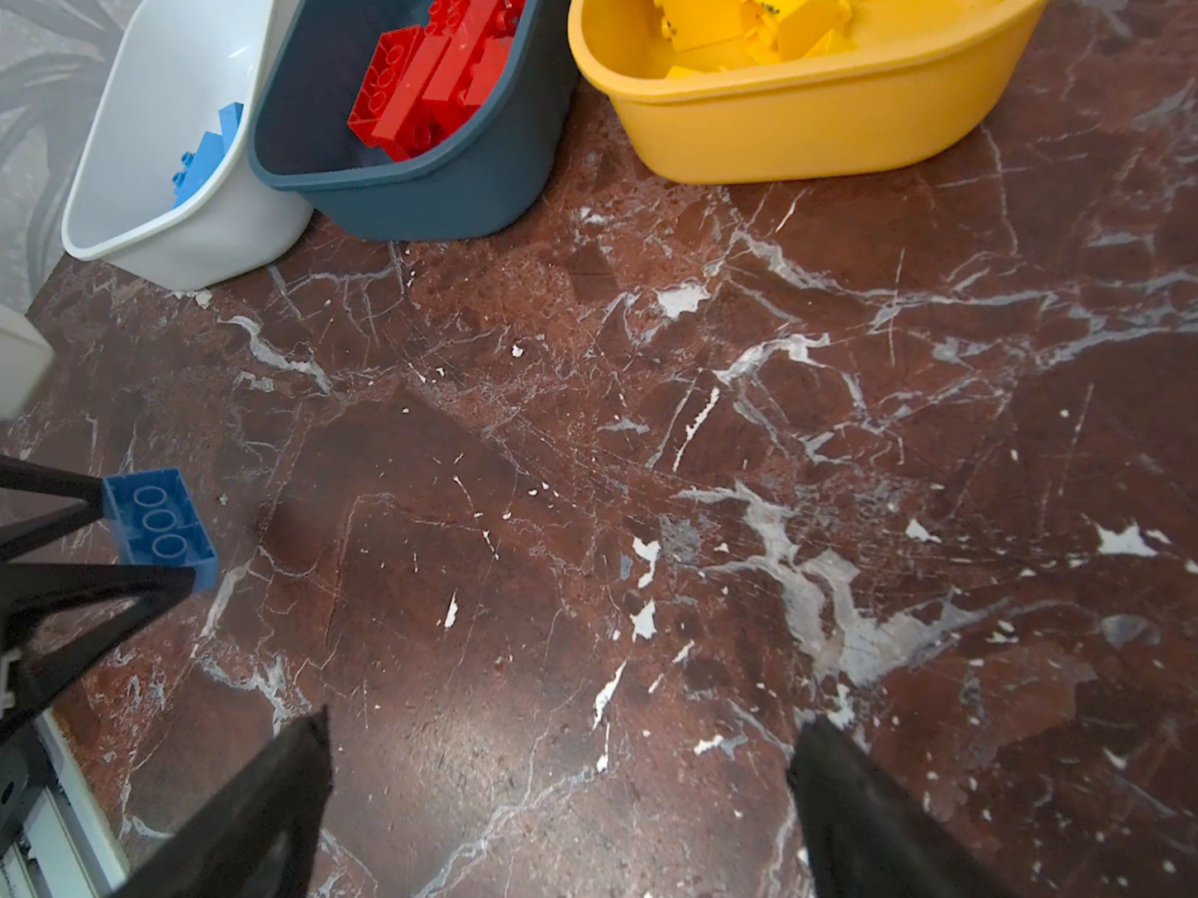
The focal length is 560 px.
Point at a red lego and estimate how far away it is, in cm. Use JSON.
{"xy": [388, 54], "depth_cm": 34.4}
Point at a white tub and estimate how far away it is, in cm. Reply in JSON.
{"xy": [212, 20], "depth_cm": 44.1}
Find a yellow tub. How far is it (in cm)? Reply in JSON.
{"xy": [863, 109], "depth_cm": 17.9}
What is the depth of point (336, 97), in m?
0.336
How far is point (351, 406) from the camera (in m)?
0.296
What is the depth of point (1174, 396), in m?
0.165
